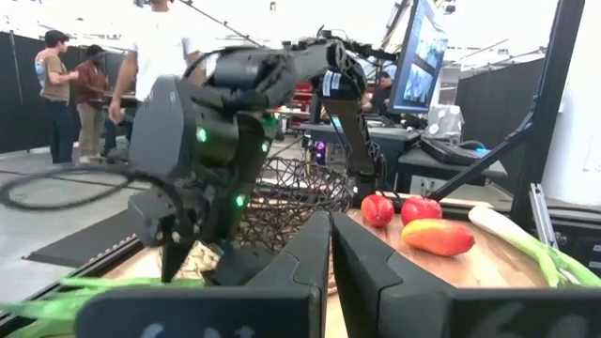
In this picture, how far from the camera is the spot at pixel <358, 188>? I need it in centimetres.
72.4 centimetres
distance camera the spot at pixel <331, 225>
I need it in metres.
0.094 metres
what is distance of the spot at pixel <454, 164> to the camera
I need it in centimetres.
106.2 centimetres
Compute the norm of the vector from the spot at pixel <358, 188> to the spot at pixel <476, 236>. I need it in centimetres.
26.2 centimetres
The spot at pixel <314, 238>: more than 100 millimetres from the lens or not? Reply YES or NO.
NO
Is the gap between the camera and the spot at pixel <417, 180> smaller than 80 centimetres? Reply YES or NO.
NO
